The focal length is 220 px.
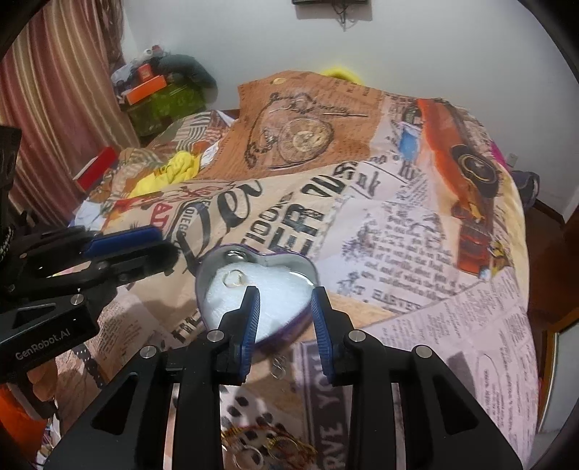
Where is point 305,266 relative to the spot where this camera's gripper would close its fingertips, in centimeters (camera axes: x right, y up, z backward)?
(1.8, 1.3, -5.2)

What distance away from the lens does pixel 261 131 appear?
19.00 inches

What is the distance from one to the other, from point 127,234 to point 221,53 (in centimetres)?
162.3

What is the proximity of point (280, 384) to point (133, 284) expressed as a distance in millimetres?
207

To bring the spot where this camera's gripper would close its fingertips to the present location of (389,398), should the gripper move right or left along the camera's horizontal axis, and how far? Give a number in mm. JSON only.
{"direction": "right", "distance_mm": 30}

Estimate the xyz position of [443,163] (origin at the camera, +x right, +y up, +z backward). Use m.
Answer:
(0.364, 0.169, -0.386)

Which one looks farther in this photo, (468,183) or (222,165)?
(222,165)

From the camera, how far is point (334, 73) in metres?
1.011

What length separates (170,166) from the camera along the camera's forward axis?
517 millimetres

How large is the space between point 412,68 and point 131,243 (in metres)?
1.391

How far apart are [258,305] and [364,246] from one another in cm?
14.0

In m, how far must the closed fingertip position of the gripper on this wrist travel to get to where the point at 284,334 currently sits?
0.036

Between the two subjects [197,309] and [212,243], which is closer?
[197,309]

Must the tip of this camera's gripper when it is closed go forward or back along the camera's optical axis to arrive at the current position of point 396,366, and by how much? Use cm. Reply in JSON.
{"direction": "back", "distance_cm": 6.9}

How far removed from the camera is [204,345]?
0.072 metres

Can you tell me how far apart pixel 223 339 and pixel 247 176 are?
44.1cm

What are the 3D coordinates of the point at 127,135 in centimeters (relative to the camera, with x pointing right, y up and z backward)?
(-122.4, 81.9, -132.0)

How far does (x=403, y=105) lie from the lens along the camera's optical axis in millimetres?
510

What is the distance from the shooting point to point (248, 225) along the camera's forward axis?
0.252m

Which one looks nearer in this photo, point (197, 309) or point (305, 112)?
point (197, 309)

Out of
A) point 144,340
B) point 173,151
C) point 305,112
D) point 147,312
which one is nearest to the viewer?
point 144,340

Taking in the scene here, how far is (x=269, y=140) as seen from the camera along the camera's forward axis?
480 millimetres

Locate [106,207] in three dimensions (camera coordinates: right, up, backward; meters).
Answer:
(-0.624, 0.111, -0.607)

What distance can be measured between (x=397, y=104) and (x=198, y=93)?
148.2 centimetres

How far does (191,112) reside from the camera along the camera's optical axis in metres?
1.398

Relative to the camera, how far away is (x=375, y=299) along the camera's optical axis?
0.179m

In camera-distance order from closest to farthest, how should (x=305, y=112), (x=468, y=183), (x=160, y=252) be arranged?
(x=160, y=252) → (x=468, y=183) → (x=305, y=112)
